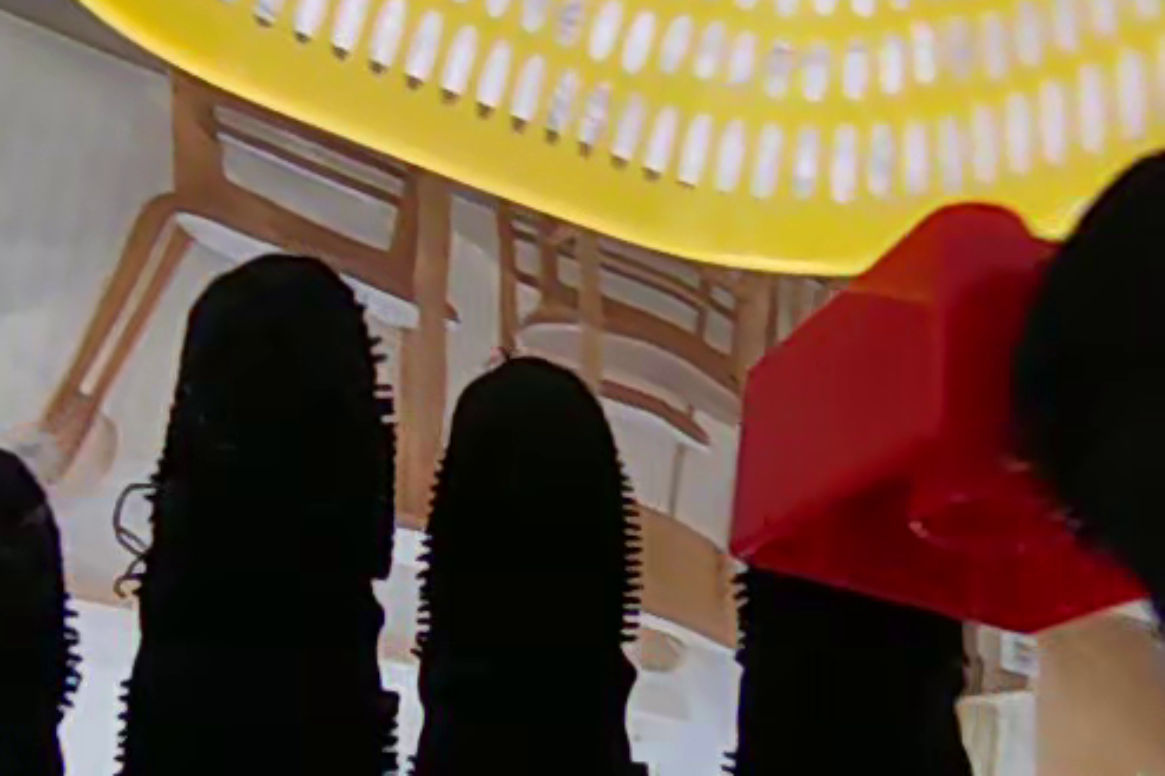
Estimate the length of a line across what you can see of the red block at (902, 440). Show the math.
Physical span ≈ 2.8 cm
Opposite edges: (859, 280), (949, 615)
Span in pixels = √((949 - 859)² + (615 - 280)²) = 347 px
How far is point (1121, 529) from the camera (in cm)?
6.9
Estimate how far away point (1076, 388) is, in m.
0.073
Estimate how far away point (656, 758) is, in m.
0.665
